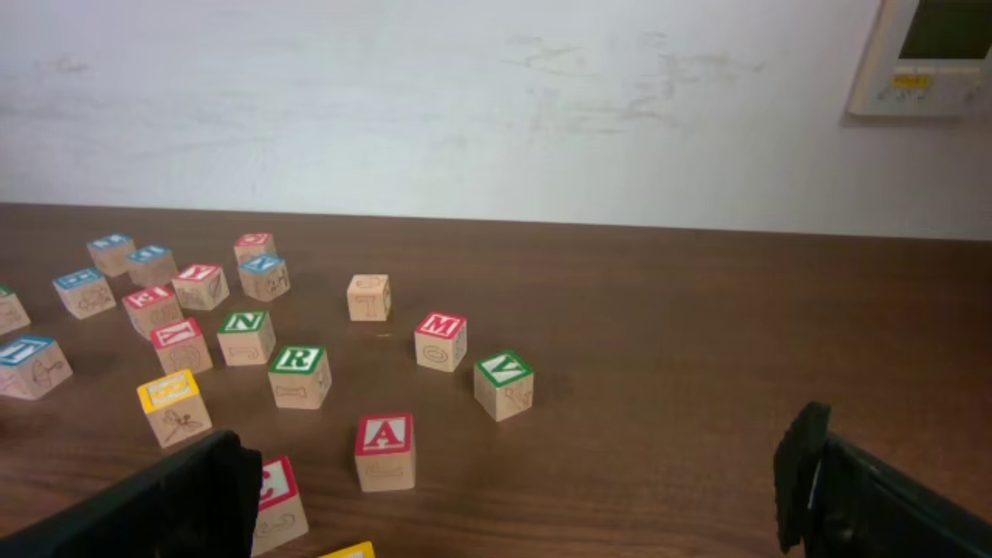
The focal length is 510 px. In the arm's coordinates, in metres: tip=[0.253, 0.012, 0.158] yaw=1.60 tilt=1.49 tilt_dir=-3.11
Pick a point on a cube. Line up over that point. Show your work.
Cube: pixel (442, 332)
Where the gripper would land: below the image
Error right in the image ~ -0.040 m
Error up in the image ~ 0.237 m
Image right, in the arm's axes = (cos(yaw), sin(yaw)) = (cos(1.60), sin(1.60)) = (-0.029, 1.000)
Image up, in the arm's axes = (-sin(yaw), cos(yaw)) = (-1.000, -0.029)
Move = error right * image right + error up * image up = -0.040 * (-0.029, 1.000) + 0.237 * (-1.000, -0.029) = (-0.236, -0.047) m
Goal = tip + move = (0.253, 0.012) + (-0.236, -0.047) = (0.017, -0.035) m
Distance to move = sqrt((-0.236)**2 + (-0.047)**2) = 0.241 m
Lined up before moving (within 0.02 m)? 0.241 >= 0.02, so no
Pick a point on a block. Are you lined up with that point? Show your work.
Block: pixel (383, 444)
Where the gripper would land: below the image
Error right in the image ~ -0.062 m
Error up in the image ~ 0.132 m
Image right, in the arm's axes = (cos(yaw), sin(yaw)) = (cos(1.60), sin(1.60)) = (-0.029, 1.000)
Image up, in the arm's axes = (-sin(yaw), cos(yaw)) = (-1.000, -0.029)
Move = error right * image right + error up * image up = -0.062 * (-0.029, 1.000) + 0.132 * (-1.000, -0.029) = (-0.130, -0.066) m
Goal = tip + move = (0.253, 0.012) + (-0.130, -0.066) = (0.123, -0.054) m
Distance to move = sqrt((-0.130)**2 + (-0.066)**2) = 0.146 m
Lined up (within 0.02 m)? 0.146 >= 0.02, so no
